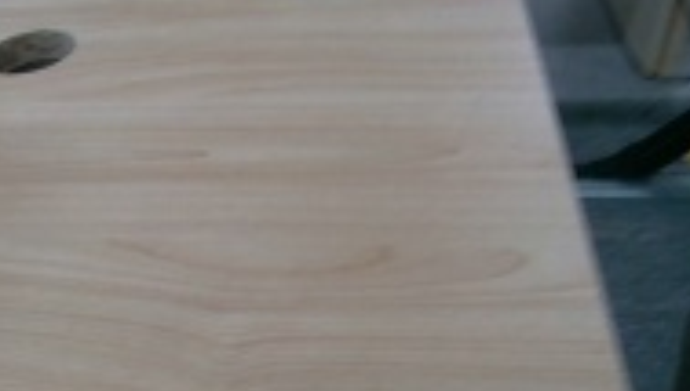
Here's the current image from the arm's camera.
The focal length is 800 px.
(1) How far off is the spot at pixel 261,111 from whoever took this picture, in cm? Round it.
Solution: 36 centimeters.
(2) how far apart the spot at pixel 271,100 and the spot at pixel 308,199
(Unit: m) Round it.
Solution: 0.08 meters.
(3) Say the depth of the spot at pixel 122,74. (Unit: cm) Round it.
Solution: 39 centimeters.
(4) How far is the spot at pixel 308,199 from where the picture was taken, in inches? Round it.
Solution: 12 inches.
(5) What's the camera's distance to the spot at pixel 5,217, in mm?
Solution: 297 millimeters.
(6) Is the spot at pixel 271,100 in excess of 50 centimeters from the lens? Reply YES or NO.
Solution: NO.
